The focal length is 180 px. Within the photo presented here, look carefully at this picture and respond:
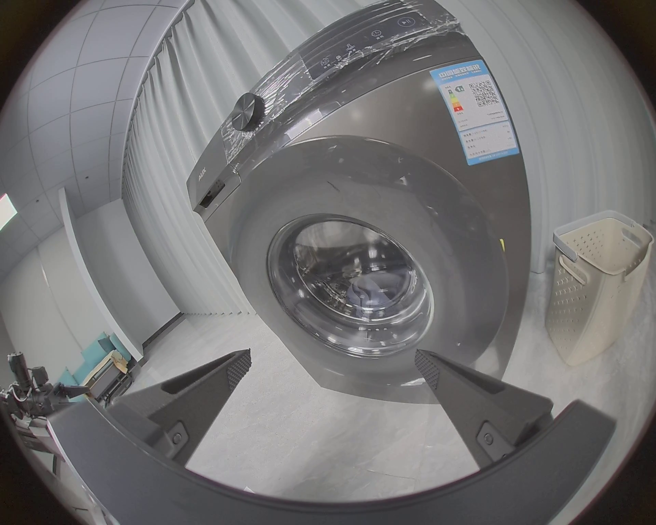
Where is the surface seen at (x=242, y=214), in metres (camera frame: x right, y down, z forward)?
(-0.167, -0.092, 0.318)

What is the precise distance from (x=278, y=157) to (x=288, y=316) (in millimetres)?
327

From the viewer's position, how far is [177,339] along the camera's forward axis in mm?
1884

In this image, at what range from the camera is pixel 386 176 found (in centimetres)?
19.2

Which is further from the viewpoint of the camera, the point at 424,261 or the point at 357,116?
the point at 424,261

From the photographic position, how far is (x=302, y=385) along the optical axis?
67.5 cm

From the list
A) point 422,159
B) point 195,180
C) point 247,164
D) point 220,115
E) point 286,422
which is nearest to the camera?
point 422,159

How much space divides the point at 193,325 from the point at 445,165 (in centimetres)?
307.1

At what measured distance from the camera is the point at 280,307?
39.3 cm

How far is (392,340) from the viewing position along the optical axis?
335 millimetres

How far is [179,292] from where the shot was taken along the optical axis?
7.392ft

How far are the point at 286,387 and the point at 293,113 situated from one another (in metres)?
0.927

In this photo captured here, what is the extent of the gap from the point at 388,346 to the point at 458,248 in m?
0.243

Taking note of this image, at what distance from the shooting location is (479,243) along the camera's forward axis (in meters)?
0.178

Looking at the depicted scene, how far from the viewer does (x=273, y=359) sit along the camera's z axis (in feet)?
2.984

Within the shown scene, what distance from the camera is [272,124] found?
0.200m

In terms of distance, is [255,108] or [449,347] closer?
[255,108]

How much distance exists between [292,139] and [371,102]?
0.111m

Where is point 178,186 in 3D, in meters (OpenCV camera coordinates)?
(-1.221, -0.614, 1.098)

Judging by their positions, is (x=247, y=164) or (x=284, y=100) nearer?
(x=284, y=100)

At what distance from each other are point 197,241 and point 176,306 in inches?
100.81

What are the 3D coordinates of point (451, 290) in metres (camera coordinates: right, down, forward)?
(0.179, 0.041, 0.225)

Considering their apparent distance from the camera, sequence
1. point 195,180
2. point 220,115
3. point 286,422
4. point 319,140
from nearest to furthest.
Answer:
point 319,140 → point 195,180 → point 286,422 → point 220,115
